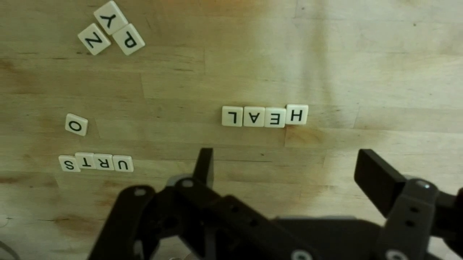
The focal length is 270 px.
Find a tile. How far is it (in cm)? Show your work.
Position in the image: (92, 37)
Edges: (85, 46), (103, 32)
Apparent span = sqrt((103 - 85)^2 + (46 - 32)^2) = 23 px
Real span ≈ 1.9 cm
Depth = focal length * real span / apparent span = 270 * 1.9 / 23 = 22.3 cm
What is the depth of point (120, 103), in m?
0.242
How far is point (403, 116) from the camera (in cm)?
23.4
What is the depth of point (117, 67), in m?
0.224
